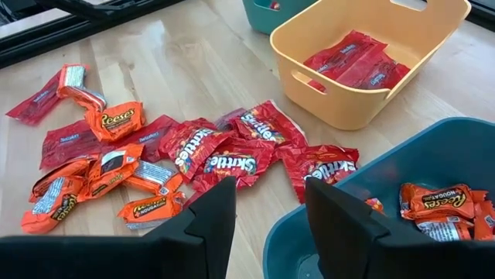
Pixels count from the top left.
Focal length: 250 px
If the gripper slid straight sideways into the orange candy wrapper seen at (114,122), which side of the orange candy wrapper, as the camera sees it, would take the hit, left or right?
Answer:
right
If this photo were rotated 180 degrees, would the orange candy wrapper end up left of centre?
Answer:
no
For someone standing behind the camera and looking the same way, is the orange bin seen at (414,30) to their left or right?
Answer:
right
